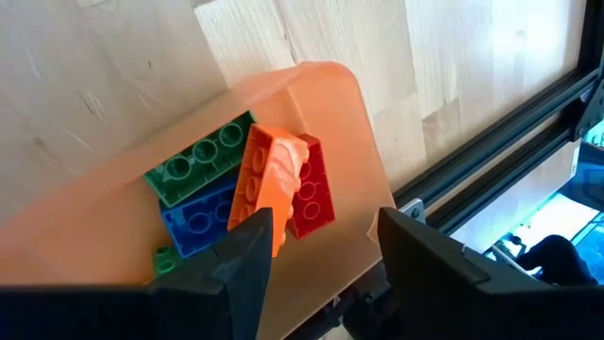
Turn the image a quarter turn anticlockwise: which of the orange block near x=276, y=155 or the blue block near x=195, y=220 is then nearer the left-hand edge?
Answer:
the orange block
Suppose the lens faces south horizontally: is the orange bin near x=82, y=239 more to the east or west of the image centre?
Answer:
east
